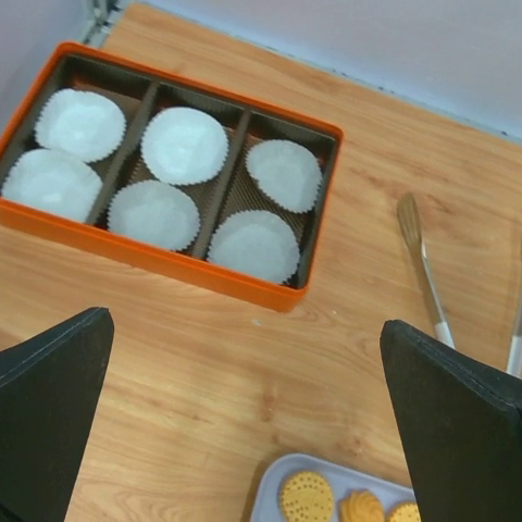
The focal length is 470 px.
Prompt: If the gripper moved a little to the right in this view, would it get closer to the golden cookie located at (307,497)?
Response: Yes

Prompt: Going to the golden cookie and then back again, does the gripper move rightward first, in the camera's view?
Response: Yes

